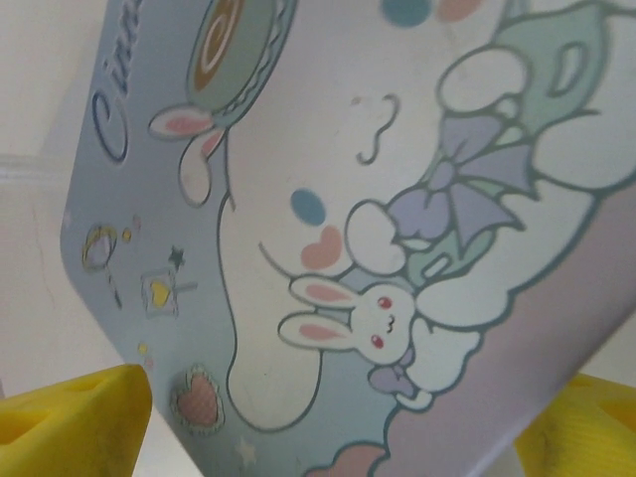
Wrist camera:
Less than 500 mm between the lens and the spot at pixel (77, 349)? yes
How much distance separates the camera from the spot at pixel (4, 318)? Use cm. 40.5 cm from the camera.
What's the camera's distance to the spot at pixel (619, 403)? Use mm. The camera is 69 mm from the spot at pixel (619, 403).
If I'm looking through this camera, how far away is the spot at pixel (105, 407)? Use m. I'd estimate 0.076 m.
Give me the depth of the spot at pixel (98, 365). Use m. Maybe 0.285 m.
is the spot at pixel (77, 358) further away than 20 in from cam no
